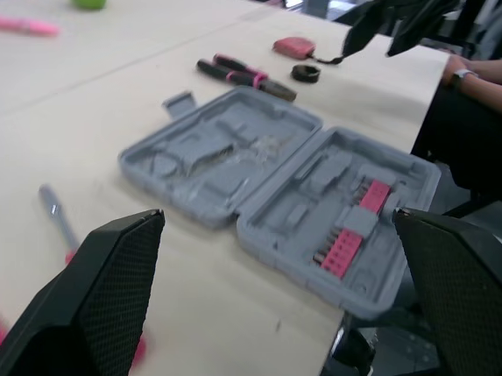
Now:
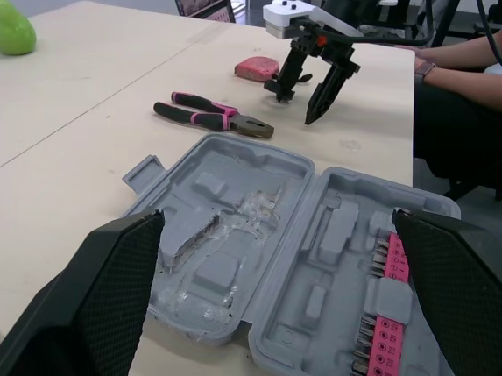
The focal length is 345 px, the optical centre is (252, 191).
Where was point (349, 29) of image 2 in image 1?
moved
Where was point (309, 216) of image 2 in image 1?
[308, 156]
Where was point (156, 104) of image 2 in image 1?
[199, 62]
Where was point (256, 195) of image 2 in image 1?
[268, 137]
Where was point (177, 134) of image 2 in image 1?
[213, 86]
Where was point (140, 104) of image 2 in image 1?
[186, 60]
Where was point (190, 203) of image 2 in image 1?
[212, 134]
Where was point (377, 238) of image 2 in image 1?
[361, 183]
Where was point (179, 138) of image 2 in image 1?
[213, 90]
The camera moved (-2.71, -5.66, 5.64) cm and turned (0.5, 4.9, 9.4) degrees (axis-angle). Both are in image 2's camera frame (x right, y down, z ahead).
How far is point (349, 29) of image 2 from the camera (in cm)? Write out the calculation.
Match in image 1: it moved, so can't triangulate
Depth: about 36.2 cm
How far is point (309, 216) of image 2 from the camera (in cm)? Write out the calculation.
Match in image 1: (308, 156)
Lens distortion: small
Without the rotation = (308, 156) rotated by (-0.5, -4.9, -9.4) degrees = (272, 153)
Disparity in y = 153 - 216 = -63 px
Pixels from centre = 153 - 191 = -38 px
Depth = (focal length * move down - pixels from centre * move ahead) / disparity = (345 * (-5.66) - (-38) * 5.64) / (-63) = (-1952.7 - (-214.32)) / (-63) = -1738.38 / (-63) = 27.6 cm
